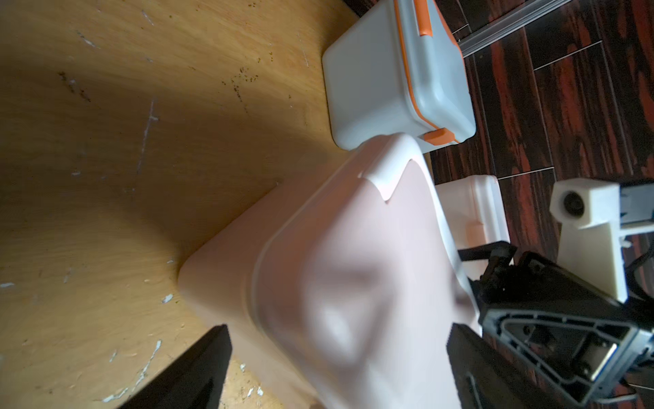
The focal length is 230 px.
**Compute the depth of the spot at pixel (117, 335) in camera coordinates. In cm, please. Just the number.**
14.7

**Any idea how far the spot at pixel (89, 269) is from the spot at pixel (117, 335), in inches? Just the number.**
1.7

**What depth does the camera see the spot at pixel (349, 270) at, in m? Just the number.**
0.099

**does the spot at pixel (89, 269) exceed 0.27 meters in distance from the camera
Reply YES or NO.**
NO.

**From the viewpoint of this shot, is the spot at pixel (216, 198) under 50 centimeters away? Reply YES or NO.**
YES.

